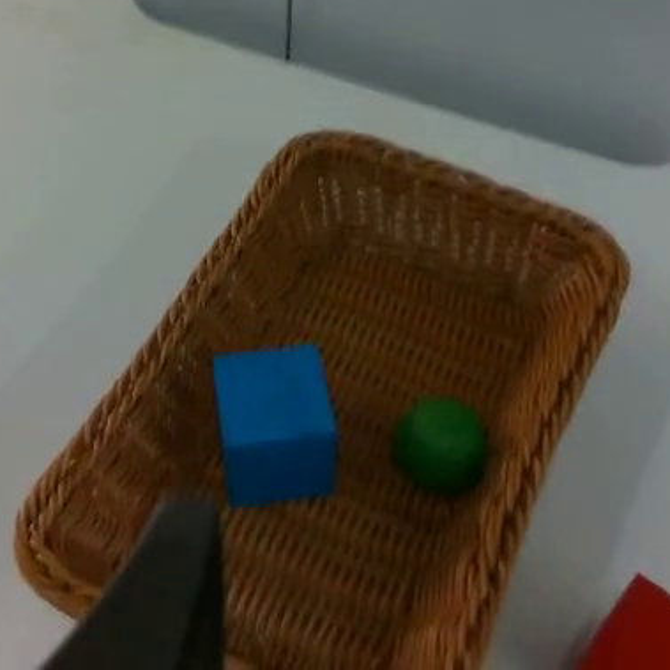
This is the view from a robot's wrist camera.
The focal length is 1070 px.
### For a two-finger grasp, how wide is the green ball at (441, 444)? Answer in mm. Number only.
43

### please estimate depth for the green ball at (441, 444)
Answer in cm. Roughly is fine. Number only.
49

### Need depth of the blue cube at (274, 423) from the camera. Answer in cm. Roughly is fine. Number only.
47

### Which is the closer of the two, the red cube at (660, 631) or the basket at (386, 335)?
red cube

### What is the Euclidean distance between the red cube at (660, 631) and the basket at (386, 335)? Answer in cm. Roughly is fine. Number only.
20

